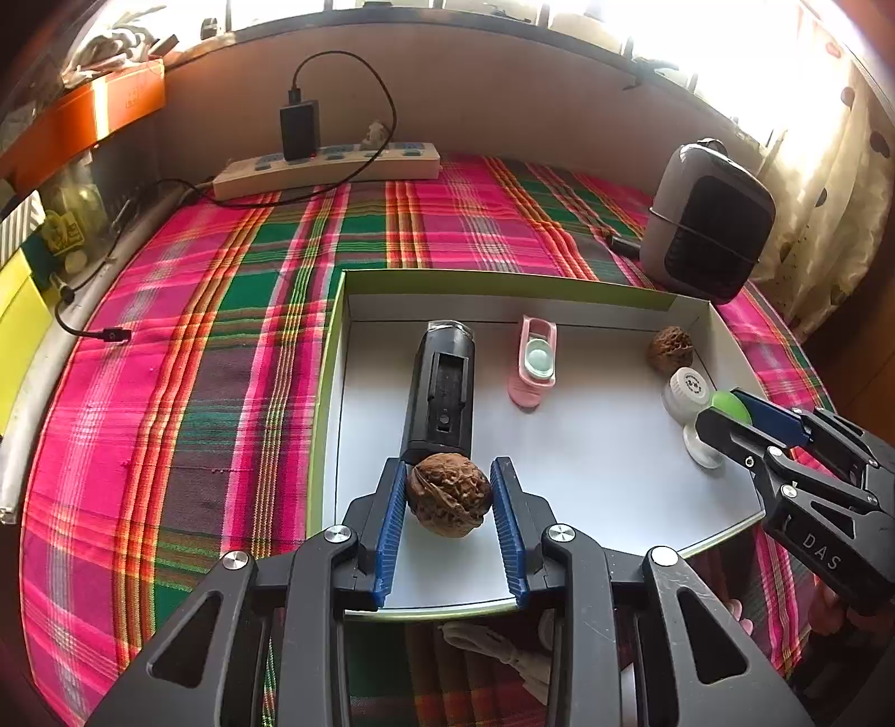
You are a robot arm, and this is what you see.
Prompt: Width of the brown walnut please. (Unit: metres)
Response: 0.03

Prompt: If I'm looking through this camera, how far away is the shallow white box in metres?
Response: 0.14

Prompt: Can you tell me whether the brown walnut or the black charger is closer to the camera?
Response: brown walnut

